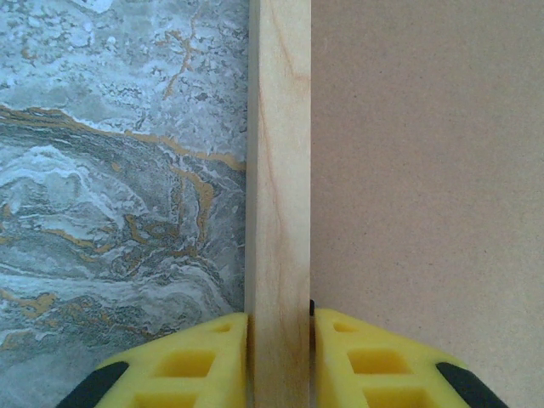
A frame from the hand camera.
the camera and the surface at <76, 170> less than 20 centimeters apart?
Yes.
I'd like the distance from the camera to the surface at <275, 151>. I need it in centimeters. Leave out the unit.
9
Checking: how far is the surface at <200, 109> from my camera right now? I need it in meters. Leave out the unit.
0.10
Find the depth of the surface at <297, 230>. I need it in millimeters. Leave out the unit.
91
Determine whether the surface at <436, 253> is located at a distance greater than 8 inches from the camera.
No.
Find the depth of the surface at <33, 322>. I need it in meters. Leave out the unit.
0.08
